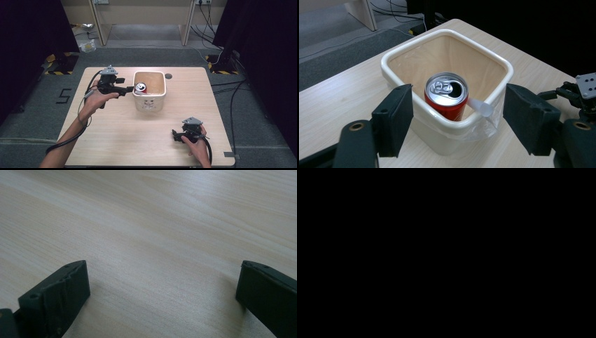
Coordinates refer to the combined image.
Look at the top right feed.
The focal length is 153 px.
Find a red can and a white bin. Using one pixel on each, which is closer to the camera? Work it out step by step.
Red can: pixel (446, 94), depth ≈ 18.5 cm
White bin: pixel (404, 53), depth ≈ 24.4 cm
Depths: 18.5 < 24.4
Answer: red can
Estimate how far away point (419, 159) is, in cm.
27.5
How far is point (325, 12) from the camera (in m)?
1.709
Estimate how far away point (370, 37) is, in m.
1.521
